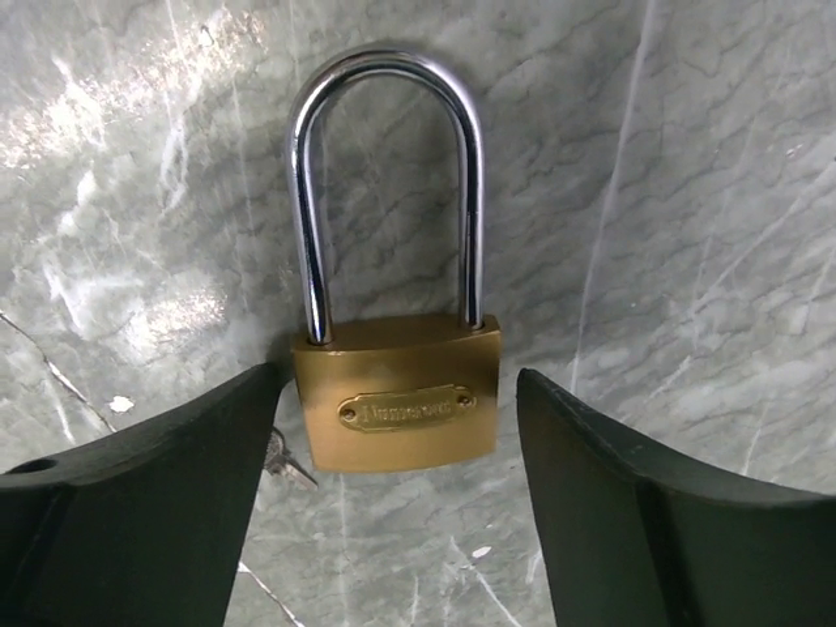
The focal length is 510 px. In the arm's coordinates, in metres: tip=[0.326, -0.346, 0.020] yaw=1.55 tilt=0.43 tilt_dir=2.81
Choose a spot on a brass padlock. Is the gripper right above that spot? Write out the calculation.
Brass padlock: at (396, 391)
Spot straight below the gripper: (396, 377)
Offset right in the picture ≈ -0.001 m
Offset up in the picture ≈ 0.001 m
Picture right, in the arm's axes = (cos(yaw), sin(yaw)) = (cos(1.55), sin(1.55)) = (0.021, 1.000)
Picture up, in the arm's axes = (-sin(yaw), cos(yaw)) = (-1.000, 0.021)
Move = offset right × picture right + offset up × picture up = -0.001 × (0.021, 1.000) + 0.001 × (-1.000, 0.021) = (-0.001, -0.001) m
Target = tip + move = (0.326, -0.346) + (-0.001, -0.001) = (0.325, -0.347) m
Length of the move = √((-0.001)² + (-0.001)²) = 0.001 m
Lined up (within 0.02 m)? 0.001 < 0.02, so yes
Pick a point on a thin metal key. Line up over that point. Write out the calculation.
Thin metal key: at (280, 463)
Spot straight below the gripper: (396, 377)
Offset right in the picture ≈ -0.038 m
Offset up in the picture ≈ -0.037 m
Picture right, in the arm's axes = (cos(yaw), sin(yaw)) = (cos(1.55), sin(1.55)) = (0.021, 1.000)
Picture up, in the arm's axes = (-sin(yaw), cos(yaw)) = (-1.000, 0.021)
Move = offset right × picture right + offset up × picture up = -0.038 × (0.021, 1.000) + (-0.037) × (-1.000, 0.021) = (0.036, -0.039) m
Target = tip + move = (0.326, -0.346) + (0.036, -0.039) = (0.362, -0.385) m
Length of the move = √(0.036² + (-0.039)²) = 0.053 m
Lined up before moving (within 0.02 m)? 0.053 ≥ 0.02, so no
